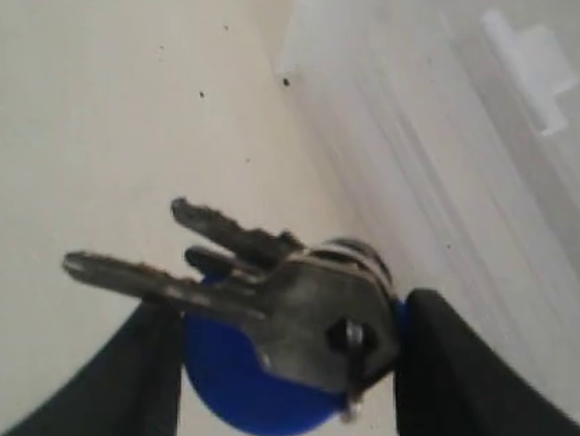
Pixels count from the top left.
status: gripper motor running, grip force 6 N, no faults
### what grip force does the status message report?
6 N

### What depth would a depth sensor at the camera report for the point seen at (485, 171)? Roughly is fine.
Approximately 19 cm

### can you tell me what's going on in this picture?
a small bunch of metal keys with something round and blue is held up close to the camera, between two dark gripper fingers. behind it is a pale, cream-coloured surface with a few dark specks, and something whitish and see-through runs along the right side. the picture is a bit blurry.

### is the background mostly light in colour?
yes, it's mostly pale cream and white.

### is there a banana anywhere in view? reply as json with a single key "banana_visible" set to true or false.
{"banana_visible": false}

